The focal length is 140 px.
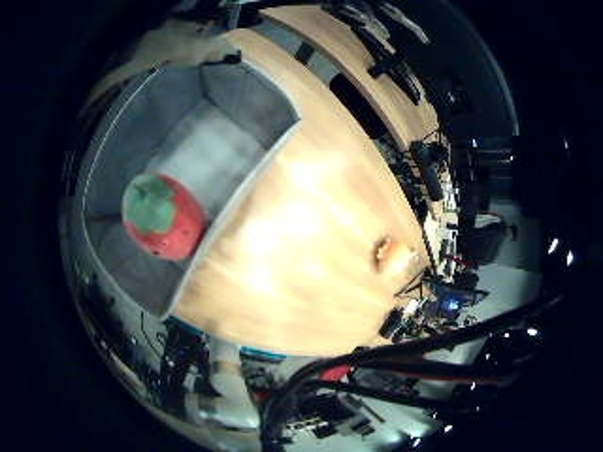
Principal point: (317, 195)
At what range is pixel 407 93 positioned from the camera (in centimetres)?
44.0

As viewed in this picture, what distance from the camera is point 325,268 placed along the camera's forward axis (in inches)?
14.61

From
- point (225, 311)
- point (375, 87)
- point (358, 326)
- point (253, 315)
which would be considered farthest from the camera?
point (358, 326)

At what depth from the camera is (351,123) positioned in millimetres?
385

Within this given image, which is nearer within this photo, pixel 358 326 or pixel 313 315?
pixel 313 315

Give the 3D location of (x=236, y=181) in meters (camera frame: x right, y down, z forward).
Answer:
(-0.159, -0.049, 0.258)

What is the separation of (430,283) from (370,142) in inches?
31.50

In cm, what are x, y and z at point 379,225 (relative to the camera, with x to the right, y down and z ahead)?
(22.6, 6.7, 46.0)

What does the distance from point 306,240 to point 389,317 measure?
0.821 meters

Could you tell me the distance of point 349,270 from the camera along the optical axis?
1.353ft

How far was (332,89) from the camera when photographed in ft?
2.234

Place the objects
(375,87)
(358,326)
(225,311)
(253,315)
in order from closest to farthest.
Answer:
(225,311) < (253,315) < (375,87) < (358,326)

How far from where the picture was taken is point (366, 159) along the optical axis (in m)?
0.416

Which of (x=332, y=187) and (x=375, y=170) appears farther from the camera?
(x=375, y=170)

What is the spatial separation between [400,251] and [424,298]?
1102 millimetres

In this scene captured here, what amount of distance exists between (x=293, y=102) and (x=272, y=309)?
0.443m

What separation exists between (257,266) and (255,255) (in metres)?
0.028

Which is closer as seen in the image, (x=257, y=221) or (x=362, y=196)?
(x=257, y=221)

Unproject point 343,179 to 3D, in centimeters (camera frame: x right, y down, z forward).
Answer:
(8.1, -7.2, 38.1)

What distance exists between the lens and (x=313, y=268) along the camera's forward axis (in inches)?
13.99

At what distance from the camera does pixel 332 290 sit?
0.389 meters

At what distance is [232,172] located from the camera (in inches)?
10.01

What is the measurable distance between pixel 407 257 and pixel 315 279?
1.032ft
